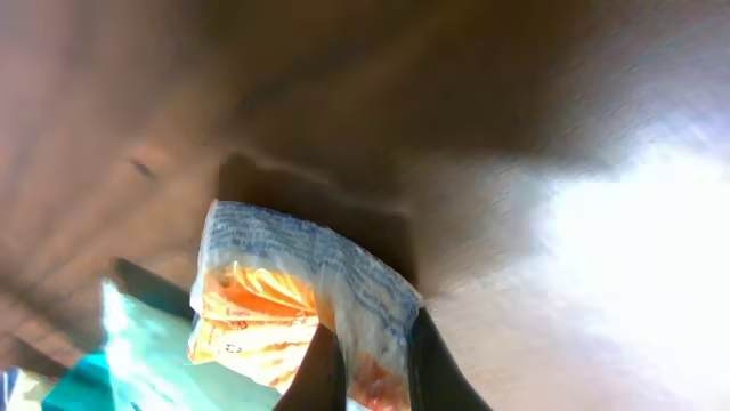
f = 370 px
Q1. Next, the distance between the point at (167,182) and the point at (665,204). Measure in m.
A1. About 0.114 m

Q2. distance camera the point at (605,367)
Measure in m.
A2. About 0.095 m

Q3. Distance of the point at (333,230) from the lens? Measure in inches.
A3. About 3.7 in

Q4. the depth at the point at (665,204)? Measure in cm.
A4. About 6.6 cm

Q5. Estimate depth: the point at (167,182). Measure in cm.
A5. About 10.1 cm

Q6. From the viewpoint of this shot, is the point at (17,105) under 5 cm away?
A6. No

